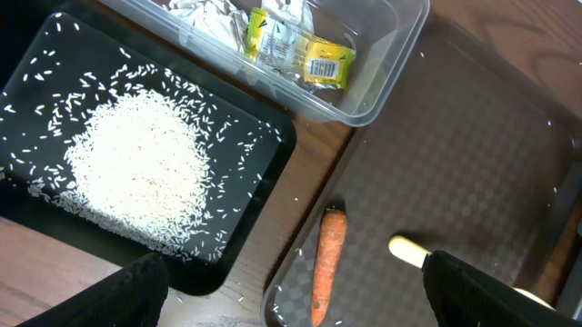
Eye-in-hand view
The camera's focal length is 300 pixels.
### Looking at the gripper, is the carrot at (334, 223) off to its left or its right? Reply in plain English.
Compared with the jaws, the carrot at (334, 223) is off to the right.

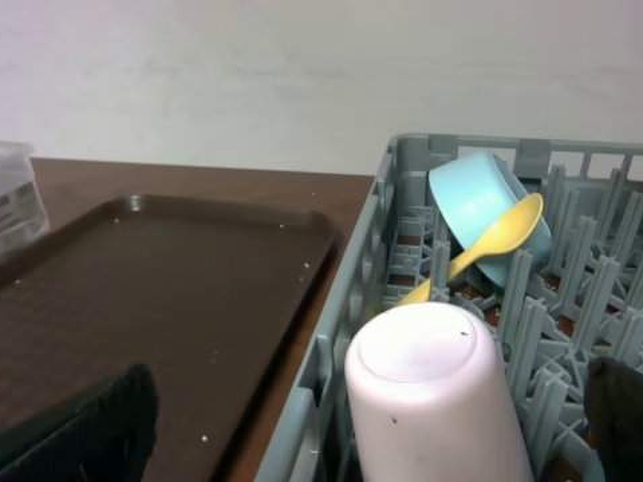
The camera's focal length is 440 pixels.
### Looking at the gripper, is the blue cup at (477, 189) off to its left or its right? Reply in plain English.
Compared with the jaws, the blue cup at (477, 189) is off to the right.

